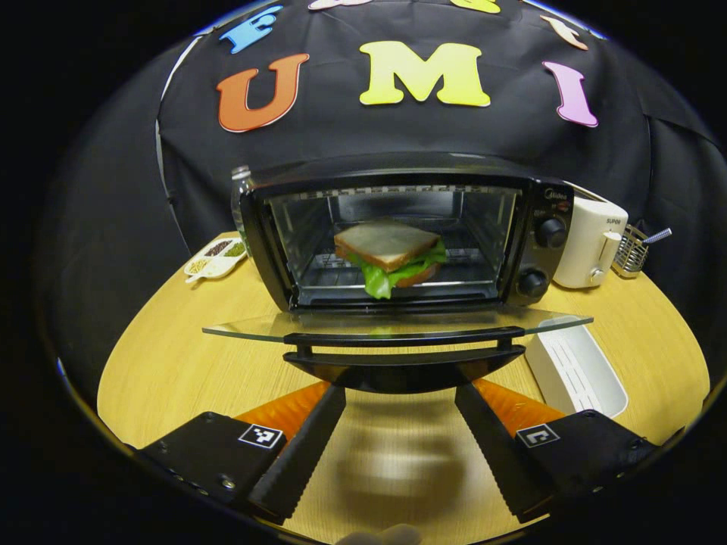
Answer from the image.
Q: Please tell me the depth of the white toaster as seen from the camera. Answer in a sentence.
A: The distance from the camera to the white toaster comes out to 21.2 centimeters.
Q: Tell me the distance from the viewpoint to the black electric oven at column 407, row 235. Answer in a sentence.
A: The estimated depth of the black electric oven at column 407, row 235 from the camera is 28.0 centimeters.
Q: Locate a white tray with one point.
A: column 577, row 371
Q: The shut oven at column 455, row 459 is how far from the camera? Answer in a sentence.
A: I can't find the shut oven in this picture.
Q: The spot at column 233, row 250 or the bottle, which one's closer? Answer in a sentence.
A: Between the bottle and the spot at column 233, row 250, the lens is nearest to the bottle.
